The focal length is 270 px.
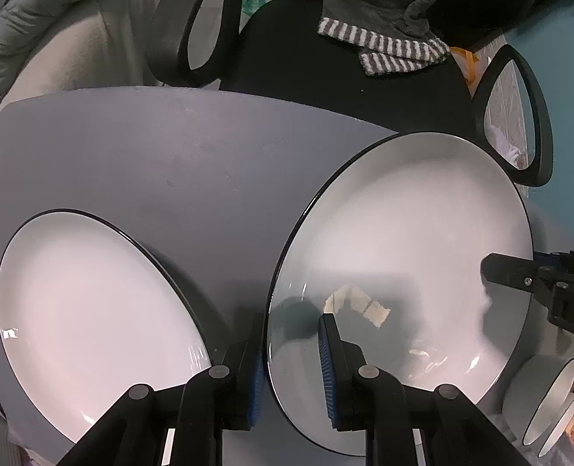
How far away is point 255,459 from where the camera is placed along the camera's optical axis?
5.78 inches

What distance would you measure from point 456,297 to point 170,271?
0.559 feet

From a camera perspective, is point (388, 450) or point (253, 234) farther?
point (253, 234)

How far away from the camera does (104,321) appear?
0.401 feet

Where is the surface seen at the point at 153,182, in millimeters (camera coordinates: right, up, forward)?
(-75, 30, 137)

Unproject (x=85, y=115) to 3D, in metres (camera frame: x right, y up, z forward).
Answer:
(-0.134, 0.082, 0.129)

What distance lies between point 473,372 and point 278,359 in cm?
13.1

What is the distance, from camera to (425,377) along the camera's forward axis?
133 millimetres

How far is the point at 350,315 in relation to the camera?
0.417 feet

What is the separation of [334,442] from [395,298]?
8.3 cm

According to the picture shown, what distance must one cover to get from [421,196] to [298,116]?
0.265ft

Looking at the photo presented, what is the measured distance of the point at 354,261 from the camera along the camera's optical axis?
12.4cm

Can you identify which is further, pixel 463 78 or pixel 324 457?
pixel 463 78

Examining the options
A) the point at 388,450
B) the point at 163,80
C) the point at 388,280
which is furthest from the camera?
the point at 163,80

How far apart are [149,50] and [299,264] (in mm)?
268

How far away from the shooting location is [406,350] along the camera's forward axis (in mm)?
136

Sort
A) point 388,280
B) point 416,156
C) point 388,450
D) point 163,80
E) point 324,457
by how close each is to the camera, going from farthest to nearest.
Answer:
point 163,80, point 324,457, point 388,280, point 416,156, point 388,450

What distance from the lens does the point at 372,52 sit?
367 mm

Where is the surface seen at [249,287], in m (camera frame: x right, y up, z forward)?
(-0.020, -0.030, 0.145)

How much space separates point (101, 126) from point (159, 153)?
0.051m

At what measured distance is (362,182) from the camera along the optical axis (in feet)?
0.364

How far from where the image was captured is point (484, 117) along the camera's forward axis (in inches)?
15.63
